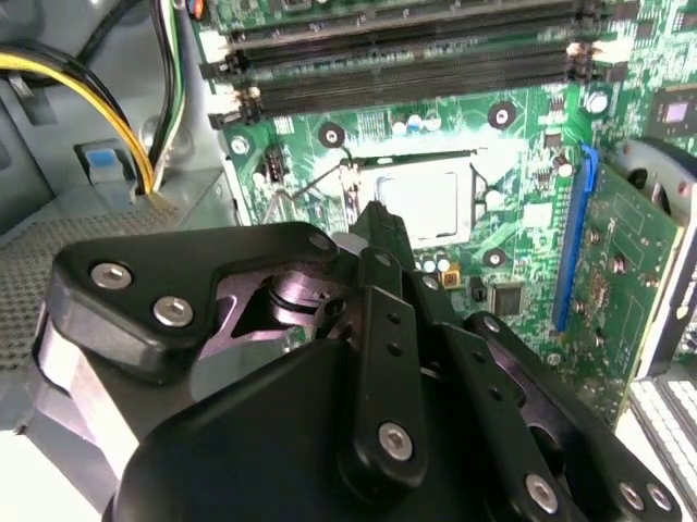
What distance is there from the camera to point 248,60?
17.3 centimetres

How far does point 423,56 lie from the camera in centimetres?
17.4

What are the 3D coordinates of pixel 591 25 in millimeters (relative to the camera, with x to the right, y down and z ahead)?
(90, -86, 158)

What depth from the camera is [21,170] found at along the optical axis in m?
0.218

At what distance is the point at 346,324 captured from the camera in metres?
0.096

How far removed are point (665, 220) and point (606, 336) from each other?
68 mm

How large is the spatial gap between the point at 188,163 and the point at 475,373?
0.601 ft

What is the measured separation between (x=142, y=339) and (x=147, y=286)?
0.45 inches

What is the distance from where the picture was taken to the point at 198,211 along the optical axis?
188 mm

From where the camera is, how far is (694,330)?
245mm

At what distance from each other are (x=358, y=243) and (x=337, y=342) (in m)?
0.052

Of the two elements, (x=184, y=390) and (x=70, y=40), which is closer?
(x=184, y=390)

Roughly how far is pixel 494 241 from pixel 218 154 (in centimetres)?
14.8

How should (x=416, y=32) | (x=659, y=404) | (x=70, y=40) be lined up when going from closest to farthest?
(x=416, y=32)
(x=70, y=40)
(x=659, y=404)

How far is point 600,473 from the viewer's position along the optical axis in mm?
82

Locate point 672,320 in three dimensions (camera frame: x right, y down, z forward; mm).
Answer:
(118, 22, 155)

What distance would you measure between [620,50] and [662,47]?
0.030 m

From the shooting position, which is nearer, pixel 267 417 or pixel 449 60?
pixel 267 417

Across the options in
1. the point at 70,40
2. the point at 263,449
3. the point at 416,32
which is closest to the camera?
the point at 263,449

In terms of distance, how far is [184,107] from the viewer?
0.661ft

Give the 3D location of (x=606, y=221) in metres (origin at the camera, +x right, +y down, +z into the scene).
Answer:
(0.108, -0.016, 0.178)

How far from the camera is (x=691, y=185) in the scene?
132 millimetres

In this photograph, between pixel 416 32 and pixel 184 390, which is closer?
pixel 184 390
